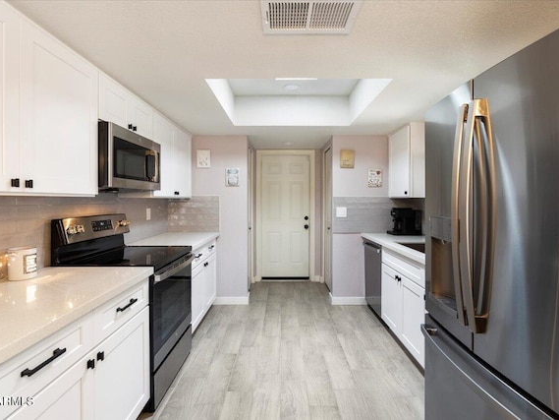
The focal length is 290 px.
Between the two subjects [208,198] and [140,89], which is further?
[208,198]

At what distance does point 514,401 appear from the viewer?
0.86m

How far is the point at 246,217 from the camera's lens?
3.70 meters

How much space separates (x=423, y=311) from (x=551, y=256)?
1.54 m

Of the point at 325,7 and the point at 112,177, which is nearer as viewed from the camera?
the point at 325,7

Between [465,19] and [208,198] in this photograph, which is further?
[208,198]

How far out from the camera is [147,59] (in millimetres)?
1701

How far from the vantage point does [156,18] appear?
1.32m

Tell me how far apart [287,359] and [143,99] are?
2477 millimetres

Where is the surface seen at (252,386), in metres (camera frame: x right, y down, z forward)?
(-0.19, 1.28, 2.08)

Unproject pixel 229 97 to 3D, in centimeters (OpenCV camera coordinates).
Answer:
(-51, -113, 291)

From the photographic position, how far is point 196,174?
3.70 m

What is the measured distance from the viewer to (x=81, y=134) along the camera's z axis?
64.5 inches

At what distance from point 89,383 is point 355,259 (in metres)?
3.08

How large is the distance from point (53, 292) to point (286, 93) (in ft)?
9.03

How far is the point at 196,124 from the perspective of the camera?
3148mm

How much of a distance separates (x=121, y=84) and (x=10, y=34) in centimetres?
86

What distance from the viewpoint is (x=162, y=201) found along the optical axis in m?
3.51

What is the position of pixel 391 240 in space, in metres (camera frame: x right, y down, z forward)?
(1.19, 0.32, 3.05)

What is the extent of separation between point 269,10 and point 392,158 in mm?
2698

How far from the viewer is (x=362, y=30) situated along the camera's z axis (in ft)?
4.67

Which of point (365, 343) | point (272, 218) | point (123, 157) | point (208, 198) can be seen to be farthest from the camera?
point (272, 218)

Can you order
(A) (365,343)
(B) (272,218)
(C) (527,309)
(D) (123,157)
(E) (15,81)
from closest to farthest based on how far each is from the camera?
(C) (527,309), (E) (15,81), (D) (123,157), (A) (365,343), (B) (272,218)
